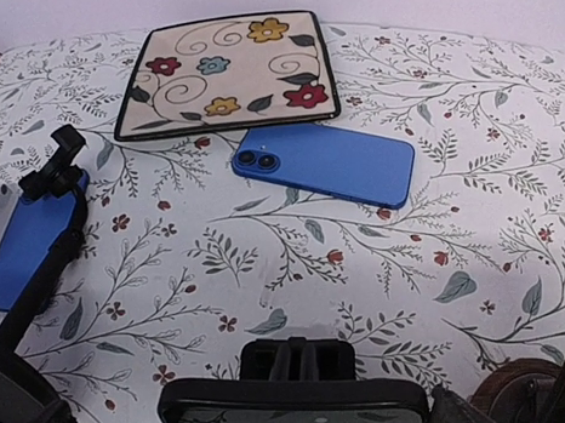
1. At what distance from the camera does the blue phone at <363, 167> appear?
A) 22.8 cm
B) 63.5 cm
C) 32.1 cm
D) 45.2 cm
C
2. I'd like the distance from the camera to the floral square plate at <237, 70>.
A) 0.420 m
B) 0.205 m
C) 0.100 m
A
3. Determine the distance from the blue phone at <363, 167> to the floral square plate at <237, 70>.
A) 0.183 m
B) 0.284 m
A
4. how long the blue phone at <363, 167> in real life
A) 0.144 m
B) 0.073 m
A
